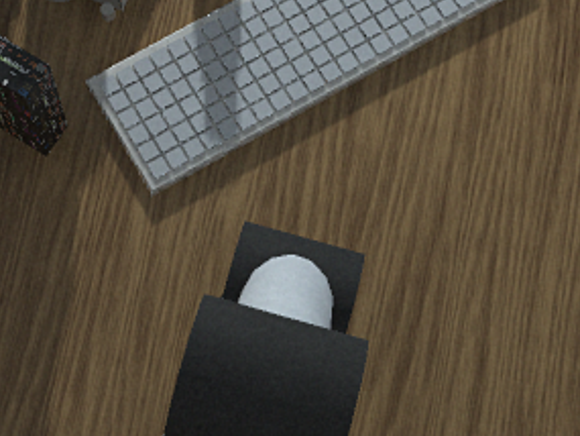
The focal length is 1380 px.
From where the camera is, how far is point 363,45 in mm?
1333

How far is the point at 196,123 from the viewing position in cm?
130.3

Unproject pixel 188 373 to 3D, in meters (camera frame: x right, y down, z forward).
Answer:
(-0.056, 0.085, 0.757)

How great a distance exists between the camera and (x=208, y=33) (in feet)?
4.354

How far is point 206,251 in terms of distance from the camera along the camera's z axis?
1290mm

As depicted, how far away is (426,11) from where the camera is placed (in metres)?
1.346

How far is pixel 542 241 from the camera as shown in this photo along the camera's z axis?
1312 millimetres

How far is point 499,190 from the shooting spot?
1.322 meters

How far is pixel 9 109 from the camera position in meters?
1.212

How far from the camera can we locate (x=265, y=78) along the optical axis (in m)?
1.319
